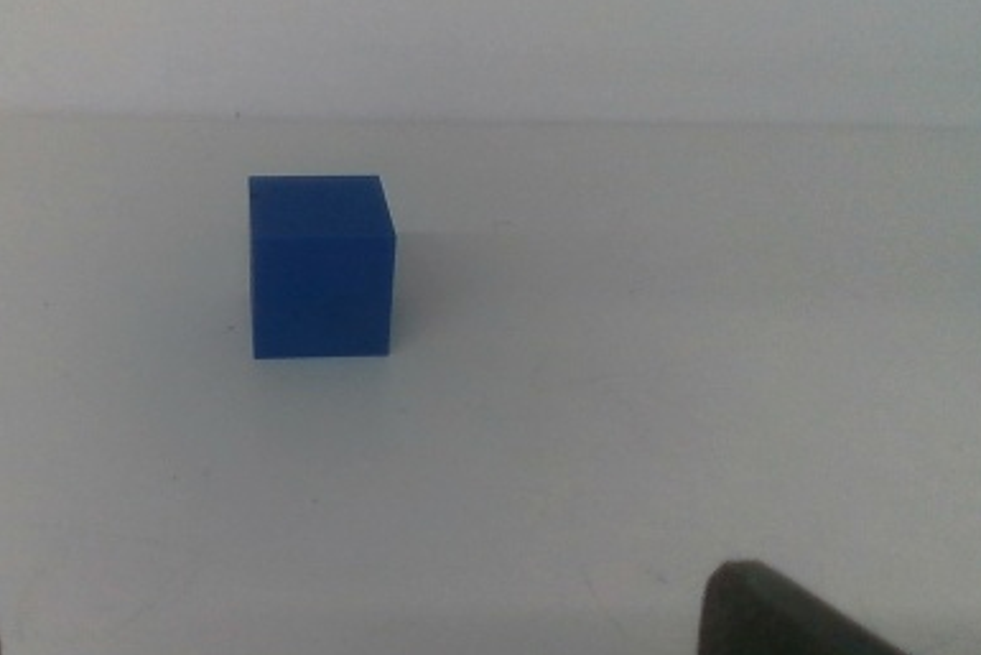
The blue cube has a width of 0.051 metres.
